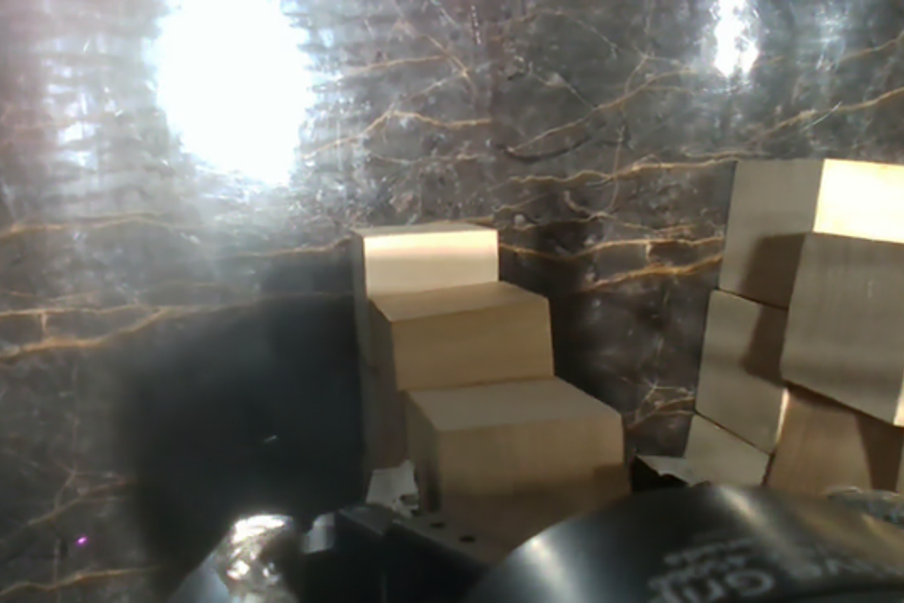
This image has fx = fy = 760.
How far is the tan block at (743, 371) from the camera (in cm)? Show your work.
True size ≈ 5.7 cm
Edge pixels: (735, 433), (753, 302)
Size in pixels = √((753 − 735)² + (433 − 302)²) = 132 px
Distance from the camera = focal length × true size / size in pixels = 760 × 5.7 / 132 = 32.8 cm
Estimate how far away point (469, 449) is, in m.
0.182
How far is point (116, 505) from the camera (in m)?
0.321
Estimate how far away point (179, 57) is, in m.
0.296
